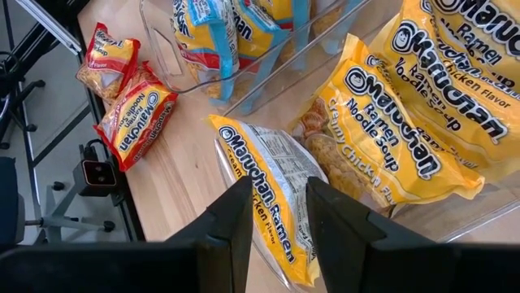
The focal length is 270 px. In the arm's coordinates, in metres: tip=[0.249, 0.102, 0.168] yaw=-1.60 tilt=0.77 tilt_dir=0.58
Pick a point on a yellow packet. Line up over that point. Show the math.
Yellow packet: pixel (272, 195)
Where the gripper would land: (358, 204)
Offset right in the picture ≈ -0.038 m
Offset up in the picture ≈ 0.003 m
Picture right, in the arm's axes = (cos(yaw), sin(yaw)) = (cos(-1.60), sin(-1.60)) = (-0.029, -1.000)
Picture up, in the arm's axes = (-sin(yaw), cos(yaw)) = (1.000, -0.029)
Move = offset right × picture right + offset up × picture up = -0.038 × (-0.029, -1.000) + 0.003 × (1.000, -0.029) = (0.004, 0.038) m
Target = tip + move = (0.249, 0.102) + (0.004, 0.038) = (0.253, 0.140) m
Length of the move = √(0.004² + 0.038²) = 0.038 m
Lined up before the move (within 0.02 m)? 0.038 ≥ 0.02, so no
